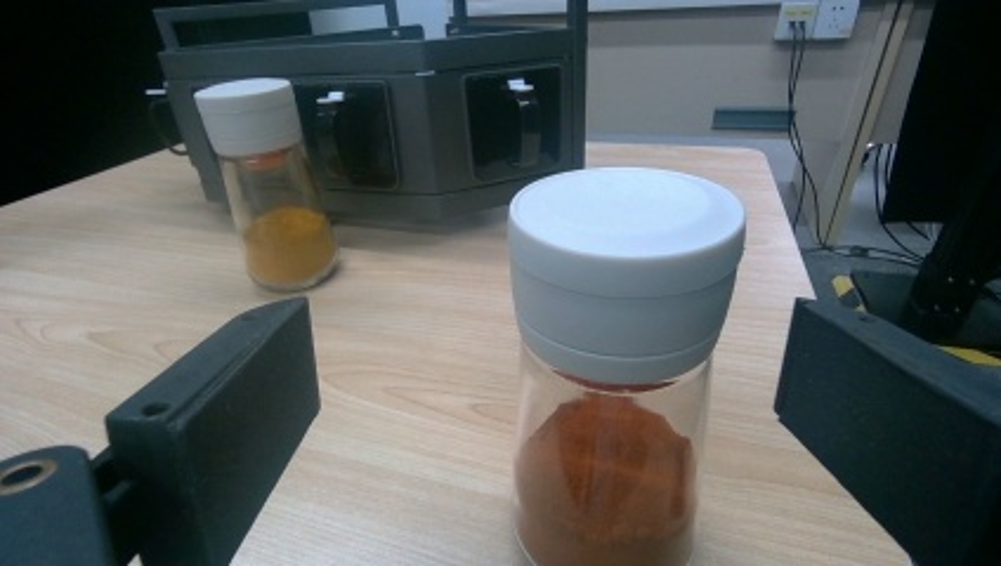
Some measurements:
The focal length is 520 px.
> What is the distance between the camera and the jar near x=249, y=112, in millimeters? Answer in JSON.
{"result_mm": 355}
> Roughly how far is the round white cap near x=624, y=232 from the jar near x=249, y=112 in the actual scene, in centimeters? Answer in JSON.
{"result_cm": 32}
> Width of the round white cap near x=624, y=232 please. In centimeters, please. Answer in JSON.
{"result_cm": 6}
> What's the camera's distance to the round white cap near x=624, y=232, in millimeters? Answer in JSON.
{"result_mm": 134}
